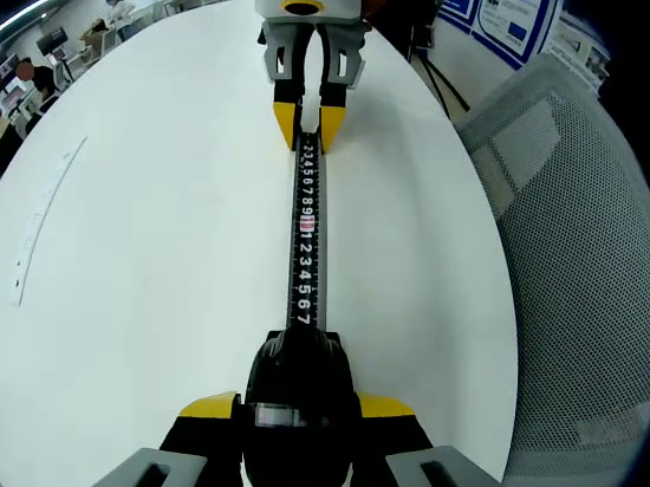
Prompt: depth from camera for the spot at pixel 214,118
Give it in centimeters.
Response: 26 centimetres

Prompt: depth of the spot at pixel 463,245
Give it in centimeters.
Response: 20 centimetres

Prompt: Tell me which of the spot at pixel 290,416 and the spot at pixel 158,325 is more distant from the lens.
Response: the spot at pixel 158,325

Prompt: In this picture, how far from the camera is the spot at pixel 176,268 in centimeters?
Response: 18 centimetres

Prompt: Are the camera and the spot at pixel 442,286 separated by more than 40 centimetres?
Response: no

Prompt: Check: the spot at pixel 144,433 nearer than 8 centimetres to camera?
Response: no

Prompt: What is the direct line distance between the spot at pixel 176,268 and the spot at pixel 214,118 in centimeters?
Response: 20 centimetres

